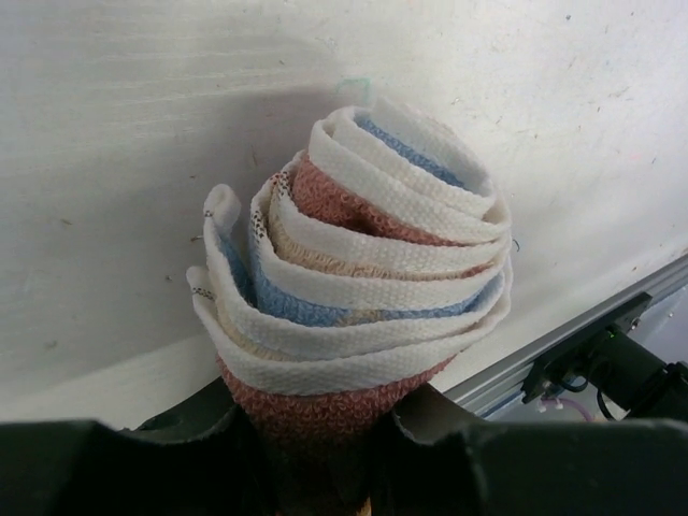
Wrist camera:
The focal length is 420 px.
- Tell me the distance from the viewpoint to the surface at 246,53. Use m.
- Close to 0.102 metres.
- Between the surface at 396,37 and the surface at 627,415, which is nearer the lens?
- The surface at 396,37 is closer to the camera.
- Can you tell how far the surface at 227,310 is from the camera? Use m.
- 0.086 metres.
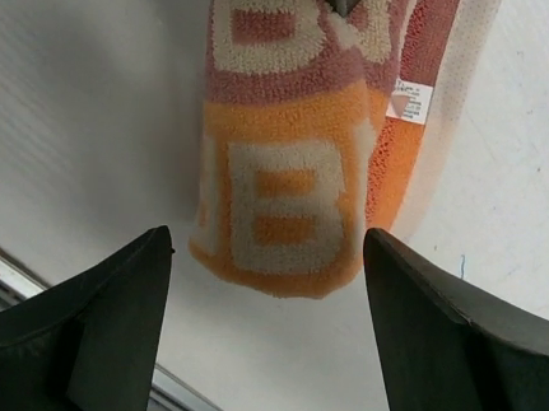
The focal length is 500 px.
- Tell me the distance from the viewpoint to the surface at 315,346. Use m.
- Close to 0.255 metres.
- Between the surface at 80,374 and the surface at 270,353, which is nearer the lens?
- The surface at 80,374 is closer to the camera.
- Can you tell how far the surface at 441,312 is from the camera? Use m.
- 0.086 metres.
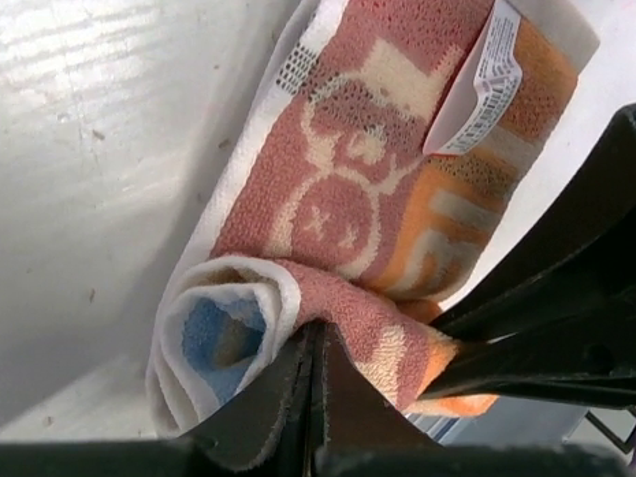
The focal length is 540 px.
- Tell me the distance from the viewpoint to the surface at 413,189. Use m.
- Close to 0.175 metres.
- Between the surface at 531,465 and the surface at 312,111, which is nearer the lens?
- The surface at 531,465 is closer to the camera.
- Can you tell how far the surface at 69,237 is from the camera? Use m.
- 0.121 metres.
